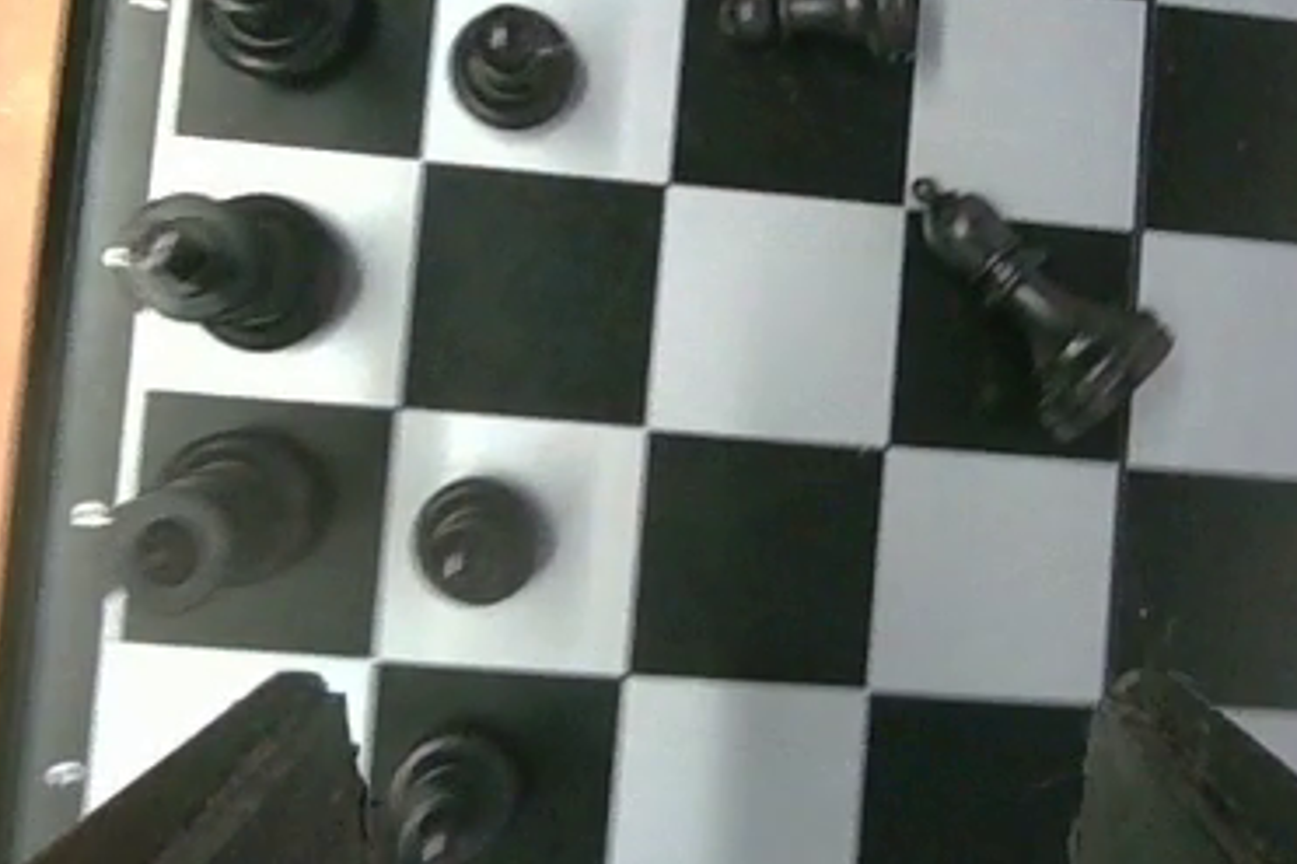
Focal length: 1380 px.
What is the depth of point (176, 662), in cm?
16.8
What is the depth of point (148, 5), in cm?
17.2
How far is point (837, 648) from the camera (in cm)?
17.7
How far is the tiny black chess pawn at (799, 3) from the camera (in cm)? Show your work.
Physical size ≈ 2.5 cm
Endpoints: (721, 3), (917, 3)
Apparent size = 917 - 721 = 196 px
Depth = focal length × physical size / apparent size = 1380 × 2.5 / 196 = 17.6 cm
